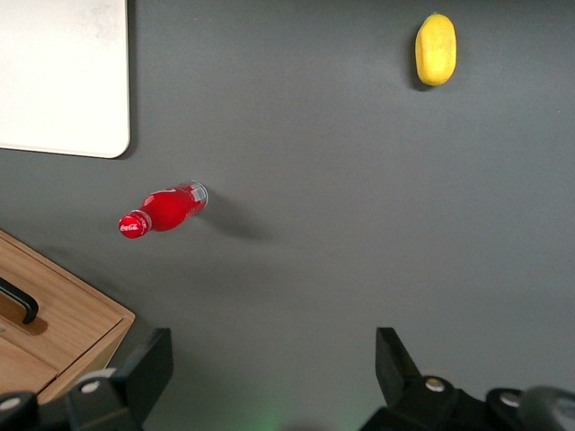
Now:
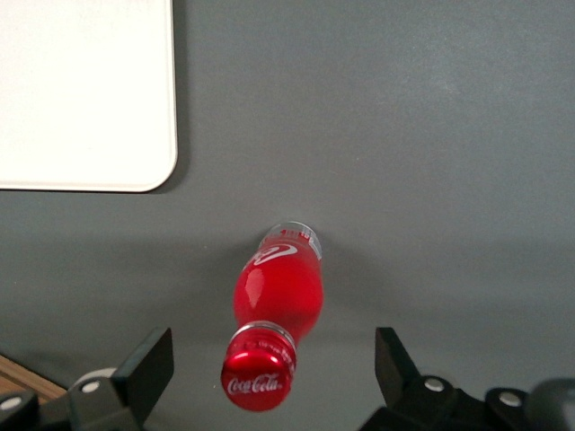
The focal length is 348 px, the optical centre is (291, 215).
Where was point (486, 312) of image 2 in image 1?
[300, 241]
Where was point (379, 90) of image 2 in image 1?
[241, 111]
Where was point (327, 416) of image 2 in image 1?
[212, 295]
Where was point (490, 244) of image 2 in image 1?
[302, 202]
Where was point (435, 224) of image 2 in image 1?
[271, 188]
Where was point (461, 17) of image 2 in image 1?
[285, 75]
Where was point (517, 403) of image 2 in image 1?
on the gripper
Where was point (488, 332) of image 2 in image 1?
[302, 252]
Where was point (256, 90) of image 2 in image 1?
[175, 106]
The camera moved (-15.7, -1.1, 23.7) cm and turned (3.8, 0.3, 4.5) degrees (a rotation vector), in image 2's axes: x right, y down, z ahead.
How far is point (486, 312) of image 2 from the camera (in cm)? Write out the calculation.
Same point in image 1: (300, 241)
Lens distortion: small
Corrected for the turn = (300, 241) rotated by (-3.8, -0.3, -4.5) degrees = (301, 264)
Parallax in x = 301 - 486 = -185 px
Pixels from centre = 301 - 291 = 10 px
Depth = (focal length × move right - pixels from centre × move ahead) / parallax = (348 × (-15.7) - 10 × 23.7) / (-185) = (-5463.6 - 237) / (-185) = -5700.6 / (-185) = 30.8 cm
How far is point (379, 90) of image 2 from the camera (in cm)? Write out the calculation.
Same point in image 1: (241, 111)
Lens distortion: small
Corrected for the turn = (241, 111) rotated by (-3.8, -0.3, -4.5) degrees = (233, 140)
Parallax in x = 233 - 379 = -146 px
Pixels from centre = 233 - 291 = -58 px
Depth = (focal length × move right - pixels from centre × move ahead) / parallax = (348 × (-15.7) - (-58) × 23.7) / (-146) = (-5463.6 - (-1374.6)) / (-146) = -4089 / (-146) = 28.0 cm
